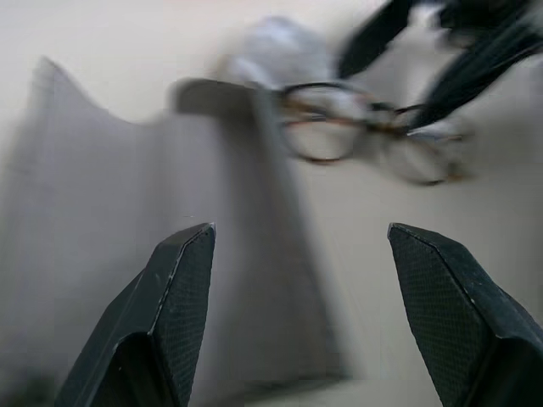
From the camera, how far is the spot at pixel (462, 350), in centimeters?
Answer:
6.5 cm
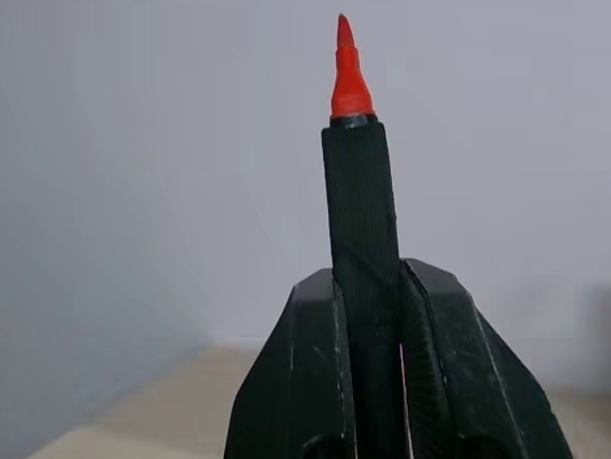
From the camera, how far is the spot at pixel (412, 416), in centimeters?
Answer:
7.5 cm
